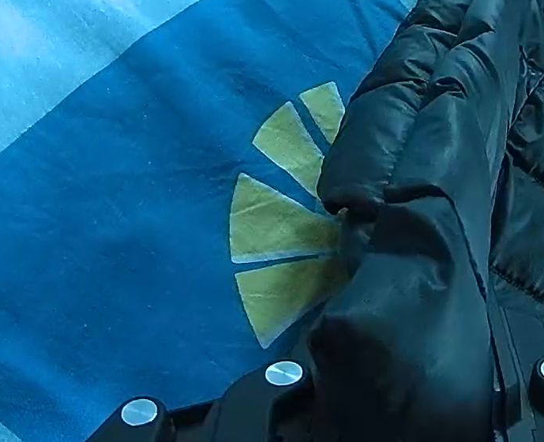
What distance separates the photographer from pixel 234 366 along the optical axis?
0.111 metres

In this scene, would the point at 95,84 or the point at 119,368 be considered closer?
the point at 119,368

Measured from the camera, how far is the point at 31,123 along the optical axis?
11.0 cm

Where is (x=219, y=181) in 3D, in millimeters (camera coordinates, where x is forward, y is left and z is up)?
(129, 14, 10)

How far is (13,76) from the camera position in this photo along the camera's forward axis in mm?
110

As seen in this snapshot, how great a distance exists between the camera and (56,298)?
10.0 cm

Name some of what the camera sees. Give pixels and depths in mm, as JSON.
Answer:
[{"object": "bed", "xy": [20, 103], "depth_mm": 109}, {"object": "blue bedspread", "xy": [59, 103], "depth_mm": 115}]

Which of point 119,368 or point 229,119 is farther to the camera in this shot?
point 229,119

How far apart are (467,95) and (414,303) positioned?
0.230 ft

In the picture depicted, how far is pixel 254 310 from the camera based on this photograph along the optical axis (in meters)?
0.119

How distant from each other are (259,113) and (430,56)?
56 millimetres

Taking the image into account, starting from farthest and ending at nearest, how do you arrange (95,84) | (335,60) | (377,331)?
1. (335,60)
2. (95,84)
3. (377,331)

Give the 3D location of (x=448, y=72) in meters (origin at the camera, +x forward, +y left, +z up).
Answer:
(0.128, -0.050, 0.043)

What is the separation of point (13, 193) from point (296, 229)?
0.246ft

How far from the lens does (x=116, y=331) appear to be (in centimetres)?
10.3

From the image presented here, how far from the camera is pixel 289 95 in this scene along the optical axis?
5.88 inches

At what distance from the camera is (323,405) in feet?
0.271

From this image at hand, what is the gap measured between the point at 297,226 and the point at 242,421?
0.222 feet
